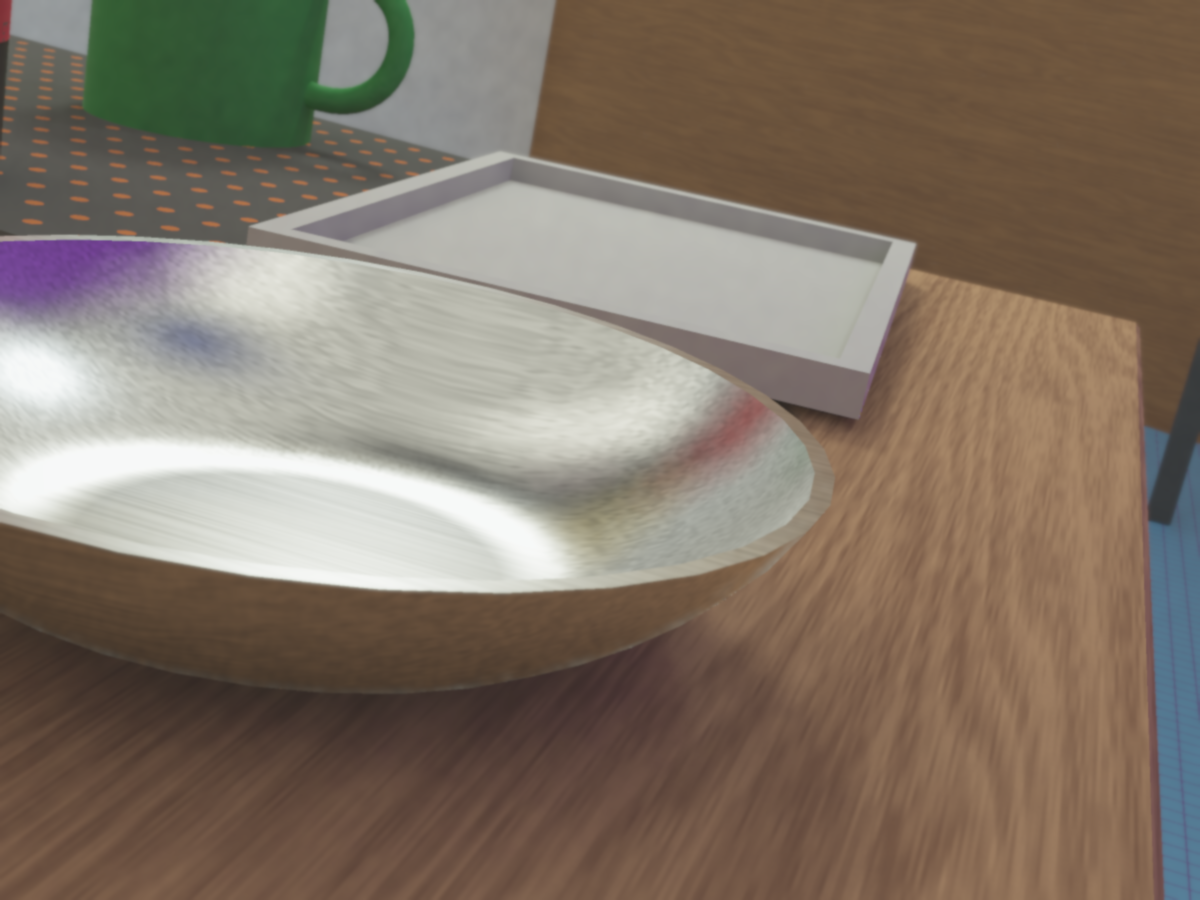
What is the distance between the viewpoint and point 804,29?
426.1 centimetres

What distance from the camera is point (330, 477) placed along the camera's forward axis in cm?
28.2

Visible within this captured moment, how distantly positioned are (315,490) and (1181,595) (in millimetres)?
2686

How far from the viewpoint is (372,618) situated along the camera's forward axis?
0.571ft

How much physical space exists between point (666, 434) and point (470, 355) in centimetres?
4.5

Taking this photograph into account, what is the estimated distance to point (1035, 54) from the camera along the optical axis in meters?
3.904

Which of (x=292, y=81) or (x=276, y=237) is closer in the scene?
(x=276, y=237)

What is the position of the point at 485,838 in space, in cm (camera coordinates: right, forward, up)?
(-1.3, 19.0, -4.5)

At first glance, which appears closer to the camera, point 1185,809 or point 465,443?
point 465,443

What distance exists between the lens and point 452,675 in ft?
0.630

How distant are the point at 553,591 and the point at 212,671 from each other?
43 millimetres

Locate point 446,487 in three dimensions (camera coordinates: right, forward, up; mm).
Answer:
(-27, 286, -7)

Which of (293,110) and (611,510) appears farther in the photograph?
(293,110)

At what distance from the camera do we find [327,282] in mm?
308

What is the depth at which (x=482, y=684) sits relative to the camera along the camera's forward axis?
0.204 meters

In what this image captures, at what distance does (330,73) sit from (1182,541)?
234.9 cm

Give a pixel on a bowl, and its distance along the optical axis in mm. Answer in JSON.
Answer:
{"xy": [364, 470], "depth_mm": 288}

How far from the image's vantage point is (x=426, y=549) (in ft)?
0.851
